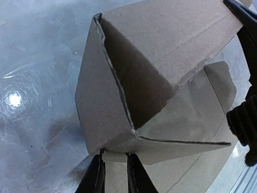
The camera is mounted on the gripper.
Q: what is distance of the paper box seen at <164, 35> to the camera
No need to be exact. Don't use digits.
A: Eight centimetres
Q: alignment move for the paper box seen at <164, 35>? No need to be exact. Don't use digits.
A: Right by two centimetres, then up by seven centimetres
